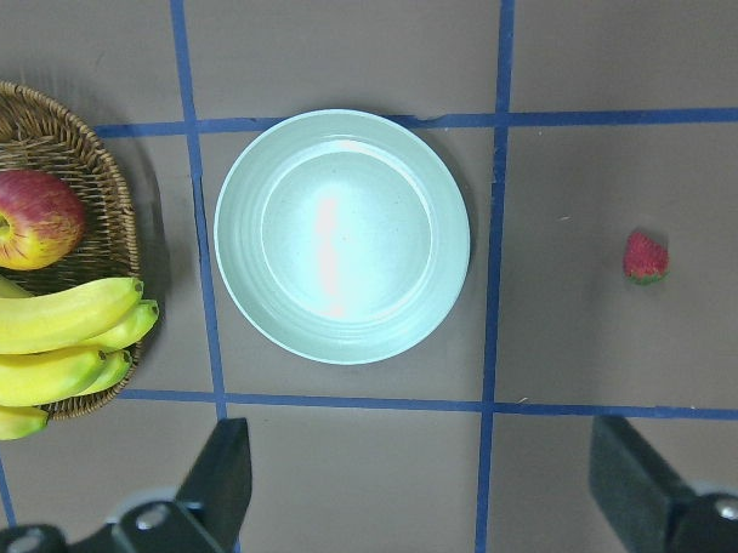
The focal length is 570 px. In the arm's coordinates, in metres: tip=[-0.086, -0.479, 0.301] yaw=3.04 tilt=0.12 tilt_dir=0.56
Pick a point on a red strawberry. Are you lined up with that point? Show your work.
Red strawberry: pixel (645, 260)
Where the gripper would land: (436, 235)
Gap right in the picture ~ 0.151 m
Gap up in the picture ~ -0.014 m
Picture right, in the arm's axes = (cos(yaw), sin(yaw)) = (cos(3.04), sin(3.04)) = (-0.995, 0.101)
Picture up, in the arm's axes = (-sin(yaw), cos(yaw)) = (-0.101, -0.995)
Move = gap right * picture right + gap up * picture up = 0.151 * (-0.995, 0.101) + (-0.014) * (-0.101, -0.995) = (-0.149, 0.029) m
Target = tip + move = (-0.086, -0.479) + (-0.149, 0.029) = (-0.235, -0.450) m
Distance to move = sqrt((-0.149)**2 + 0.029**2) = 0.152 m
Lined up (within 0.02 m)? 0.152 >= 0.02, so no
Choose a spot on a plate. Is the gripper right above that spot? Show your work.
Plate: pixel (340, 233)
Where the gripper would land: (436, 235)
Gap right in the picture ~ -0.076 m
Gap up in the picture ~ 0.001 m
Picture right, in the arm's axes = (cos(yaw), sin(yaw)) = (cos(3.04), sin(3.04)) = (-0.995, 0.101)
Picture up, in the arm's axes = (-sin(yaw), cos(yaw)) = (-0.101, -0.995)
Move = gap right * picture right + gap up * picture up = -0.076 * (-0.995, 0.101) + 0.001 * (-0.101, -0.995) = (0.076, -0.009) m
Target = tip + move = (-0.086, -0.479) + (0.076, -0.009) = (-0.010, -0.488) m
Distance to move = sqrt(0.076**2 + (-0.009)**2) = 0.077 m
Lined up (within 0.02 m)? 0.077 >= 0.02, so no
